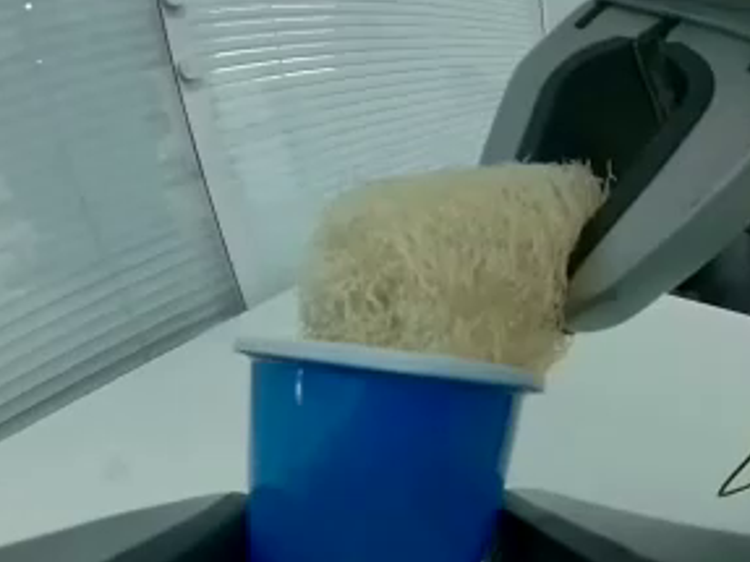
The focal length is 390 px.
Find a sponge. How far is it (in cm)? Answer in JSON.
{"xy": [445, 260], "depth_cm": 7.8}
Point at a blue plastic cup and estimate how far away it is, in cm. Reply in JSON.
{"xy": [380, 450], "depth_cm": 8.2}
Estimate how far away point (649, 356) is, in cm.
31.4
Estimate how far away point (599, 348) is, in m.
0.338
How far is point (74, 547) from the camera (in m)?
0.059
